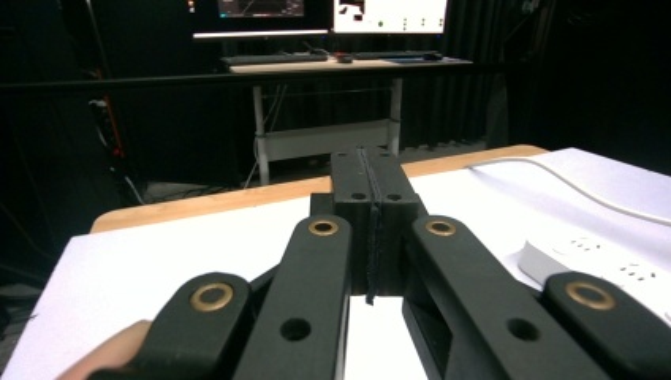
how far away is the surface at (543, 62) from the camera in this shot
Report lengths in cm.
=> 131 centimetres
Distance, the surface at (22, 290) to the desk located at (341, 67), in cm?
=> 145 centimetres
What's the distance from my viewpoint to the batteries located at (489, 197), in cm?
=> No batteries in view
Estimate the distance from the camera to the surface at (377, 114). Report lengths in cm.
=> 243 centimetres
